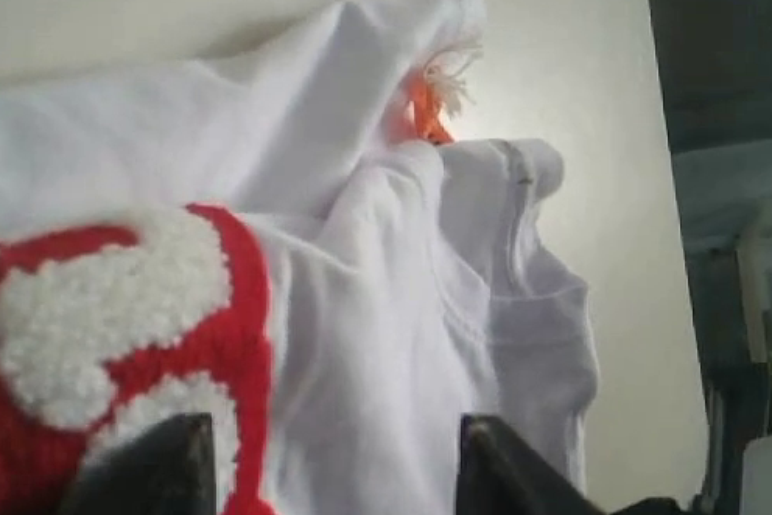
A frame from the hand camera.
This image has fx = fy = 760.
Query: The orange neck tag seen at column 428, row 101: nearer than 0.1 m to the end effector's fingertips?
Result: no
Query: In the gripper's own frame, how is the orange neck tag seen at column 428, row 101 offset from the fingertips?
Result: right: 3.0 cm, then up: 3.4 cm, then forward: 15.1 cm
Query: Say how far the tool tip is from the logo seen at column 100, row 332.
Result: 4.4 cm
